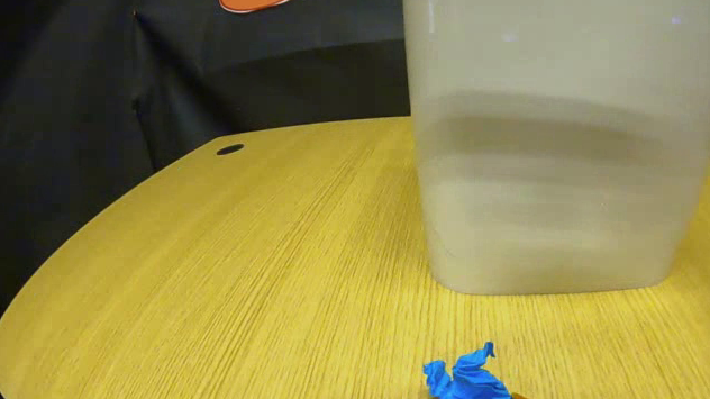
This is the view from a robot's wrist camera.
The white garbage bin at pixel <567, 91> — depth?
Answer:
131 mm
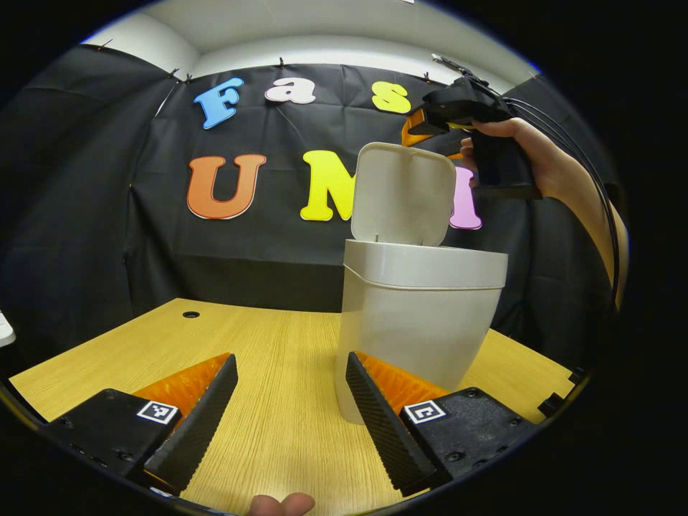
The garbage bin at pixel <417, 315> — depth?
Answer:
215 mm
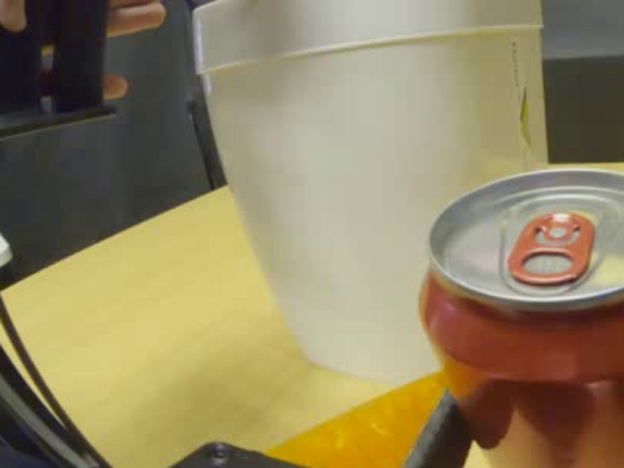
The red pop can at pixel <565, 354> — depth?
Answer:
76 mm
